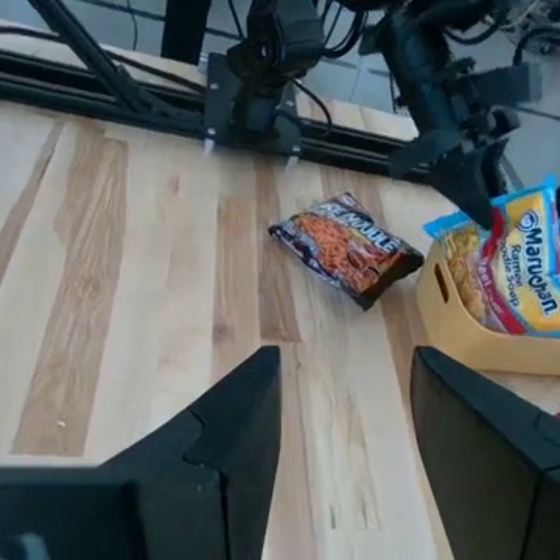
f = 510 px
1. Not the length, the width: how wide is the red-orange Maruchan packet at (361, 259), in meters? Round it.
roughly 0.12 meters
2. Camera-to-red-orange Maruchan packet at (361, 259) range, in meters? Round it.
roughly 0.51 meters
